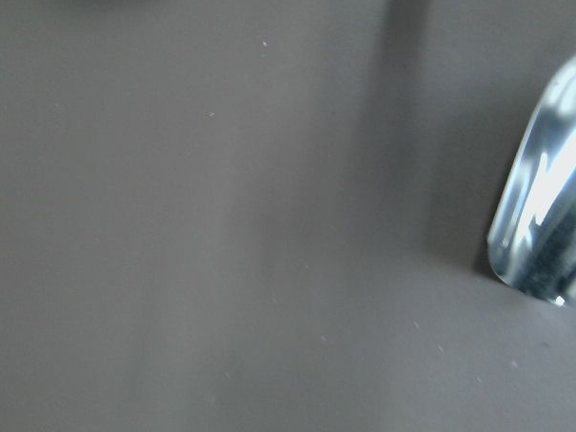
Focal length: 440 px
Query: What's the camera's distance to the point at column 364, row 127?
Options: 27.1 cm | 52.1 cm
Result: 27.1 cm
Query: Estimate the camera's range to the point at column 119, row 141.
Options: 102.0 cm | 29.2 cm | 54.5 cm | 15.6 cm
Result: 29.2 cm
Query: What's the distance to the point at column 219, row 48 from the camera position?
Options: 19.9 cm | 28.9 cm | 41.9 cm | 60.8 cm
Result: 28.9 cm
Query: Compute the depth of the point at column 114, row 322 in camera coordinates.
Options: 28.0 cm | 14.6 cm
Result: 28.0 cm
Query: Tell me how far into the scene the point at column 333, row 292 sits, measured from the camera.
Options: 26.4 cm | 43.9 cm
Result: 26.4 cm
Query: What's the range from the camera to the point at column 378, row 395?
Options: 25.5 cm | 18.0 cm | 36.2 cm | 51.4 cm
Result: 25.5 cm
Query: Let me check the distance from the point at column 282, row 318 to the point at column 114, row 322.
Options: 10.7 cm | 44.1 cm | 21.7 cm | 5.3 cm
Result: 10.7 cm
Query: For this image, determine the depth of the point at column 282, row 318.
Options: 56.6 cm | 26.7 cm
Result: 26.7 cm
